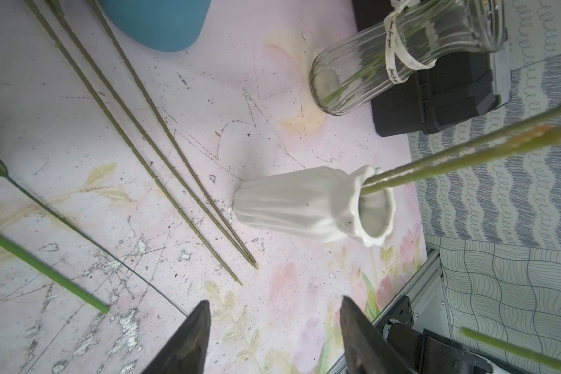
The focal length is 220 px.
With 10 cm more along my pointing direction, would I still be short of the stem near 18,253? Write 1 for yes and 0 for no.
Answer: 0
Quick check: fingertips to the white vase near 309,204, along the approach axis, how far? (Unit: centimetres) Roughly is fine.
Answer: 8 cm
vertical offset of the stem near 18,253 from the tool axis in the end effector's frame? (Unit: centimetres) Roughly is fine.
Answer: Down 3 cm
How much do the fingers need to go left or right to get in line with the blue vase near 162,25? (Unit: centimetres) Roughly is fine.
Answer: Left 10 cm
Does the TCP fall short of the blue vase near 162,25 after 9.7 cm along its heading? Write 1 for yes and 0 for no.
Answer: 1
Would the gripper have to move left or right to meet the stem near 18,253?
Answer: Left
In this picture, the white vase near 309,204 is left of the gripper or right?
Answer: Right
